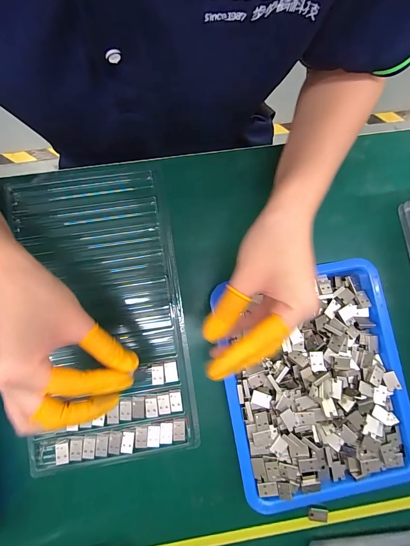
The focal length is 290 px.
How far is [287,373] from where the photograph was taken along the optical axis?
0.276 m

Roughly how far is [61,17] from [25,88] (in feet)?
0.277

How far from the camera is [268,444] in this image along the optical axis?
10.59 inches

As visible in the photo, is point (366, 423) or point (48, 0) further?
point (366, 423)

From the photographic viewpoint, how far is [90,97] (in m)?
0.228

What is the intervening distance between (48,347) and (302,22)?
0.923ft

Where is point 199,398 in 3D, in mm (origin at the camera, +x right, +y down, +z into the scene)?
(-5, 130, 295)

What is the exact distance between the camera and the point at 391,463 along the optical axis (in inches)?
10.67

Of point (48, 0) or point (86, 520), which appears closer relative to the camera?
point (48, 0)

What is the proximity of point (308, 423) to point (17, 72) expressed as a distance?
0.376 meters

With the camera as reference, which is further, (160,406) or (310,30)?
(160,406)

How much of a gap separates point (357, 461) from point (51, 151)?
127.9cm

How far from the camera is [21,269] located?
0.205 meters

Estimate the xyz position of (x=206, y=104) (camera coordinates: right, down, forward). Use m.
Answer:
(0.002, -0.145, 0.245)

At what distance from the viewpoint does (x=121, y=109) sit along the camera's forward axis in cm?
24.0

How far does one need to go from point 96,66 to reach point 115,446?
1.056 ft

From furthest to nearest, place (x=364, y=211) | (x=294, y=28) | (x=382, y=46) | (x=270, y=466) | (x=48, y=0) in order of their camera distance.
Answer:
1. (x=364, y=211)
2. (x=270, y=466)
3. (x=382, y=46)
4. (x=294, y=28)
5. (x=48, y=0)

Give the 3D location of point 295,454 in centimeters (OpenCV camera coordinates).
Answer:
(8.6, 17.2, 27.1)

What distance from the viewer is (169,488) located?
0.284 metres

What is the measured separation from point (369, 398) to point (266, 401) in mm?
100

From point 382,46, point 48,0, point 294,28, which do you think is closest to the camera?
point 48,0

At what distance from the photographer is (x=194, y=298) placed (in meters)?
0.319

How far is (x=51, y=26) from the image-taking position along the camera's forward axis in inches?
6.81
